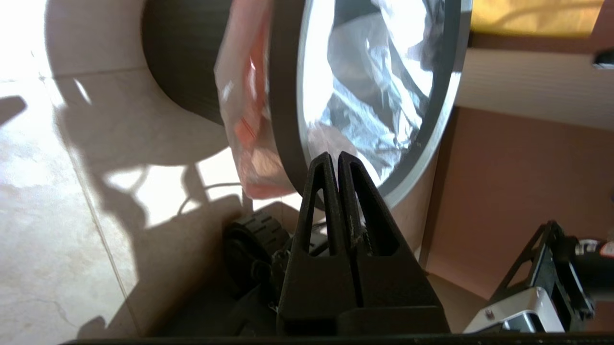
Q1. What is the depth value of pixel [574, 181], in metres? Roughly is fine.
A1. 0.89 metres

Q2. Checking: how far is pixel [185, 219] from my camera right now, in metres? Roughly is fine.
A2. 0.48 metres

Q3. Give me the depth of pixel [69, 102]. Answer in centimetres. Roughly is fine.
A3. 33 centimetres

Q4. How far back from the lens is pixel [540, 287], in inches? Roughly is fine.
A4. 14 inches

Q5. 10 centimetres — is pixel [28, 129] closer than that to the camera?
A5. no

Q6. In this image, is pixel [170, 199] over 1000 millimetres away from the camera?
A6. no

